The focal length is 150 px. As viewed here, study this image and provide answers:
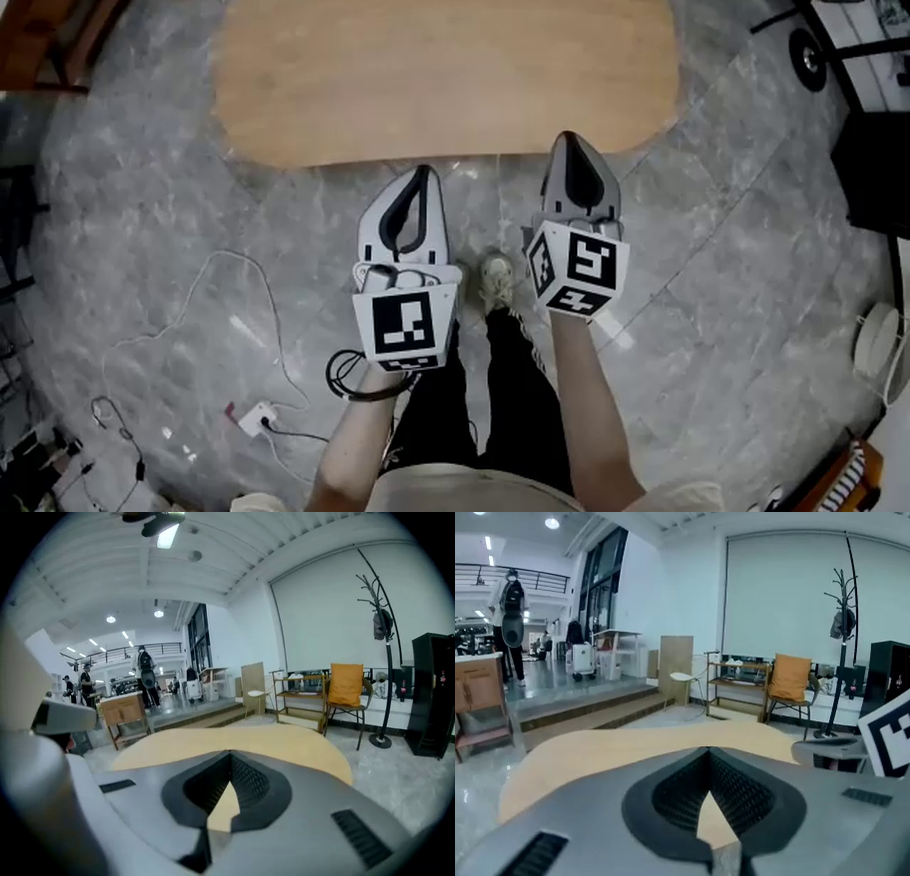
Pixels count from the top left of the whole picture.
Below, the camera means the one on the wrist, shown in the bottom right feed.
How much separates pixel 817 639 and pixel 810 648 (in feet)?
0.469

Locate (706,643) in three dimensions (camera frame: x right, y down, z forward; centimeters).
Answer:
(32.0, -68.7, 193.8)

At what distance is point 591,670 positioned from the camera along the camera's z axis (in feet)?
7.481

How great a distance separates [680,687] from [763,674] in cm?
121.7

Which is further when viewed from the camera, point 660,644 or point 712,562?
point 660,644

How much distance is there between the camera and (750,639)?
1767 millimetres

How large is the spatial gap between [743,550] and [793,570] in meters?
0.811

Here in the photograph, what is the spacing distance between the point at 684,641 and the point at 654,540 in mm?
1906

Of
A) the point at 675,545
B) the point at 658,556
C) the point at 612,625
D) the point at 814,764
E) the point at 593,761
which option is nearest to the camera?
the point at 814,764

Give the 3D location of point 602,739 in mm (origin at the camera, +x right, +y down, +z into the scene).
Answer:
(-320, 185, 580)

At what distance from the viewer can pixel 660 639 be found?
2350 millimetres

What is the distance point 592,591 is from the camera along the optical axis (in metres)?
3.968

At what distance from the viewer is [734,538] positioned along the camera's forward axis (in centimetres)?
147.0

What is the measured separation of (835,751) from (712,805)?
30.8 cm

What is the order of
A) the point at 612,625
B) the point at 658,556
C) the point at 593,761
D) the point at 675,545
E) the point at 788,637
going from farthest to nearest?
the point at 612,625 → the point at 658,556 → the point at 675,545 → the point at 788,637 → the point at 593,761

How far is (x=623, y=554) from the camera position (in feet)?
9.670

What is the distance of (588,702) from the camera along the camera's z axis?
1.630 meters

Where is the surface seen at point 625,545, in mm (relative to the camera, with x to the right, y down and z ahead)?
(-1742, -3891, 2898)

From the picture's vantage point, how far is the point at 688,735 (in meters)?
0.635

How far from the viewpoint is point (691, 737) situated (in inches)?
24.46

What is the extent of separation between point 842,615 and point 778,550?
50.95 inches

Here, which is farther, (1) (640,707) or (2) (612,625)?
(2) (612,625)

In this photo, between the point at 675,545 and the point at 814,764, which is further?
the point at 675,545
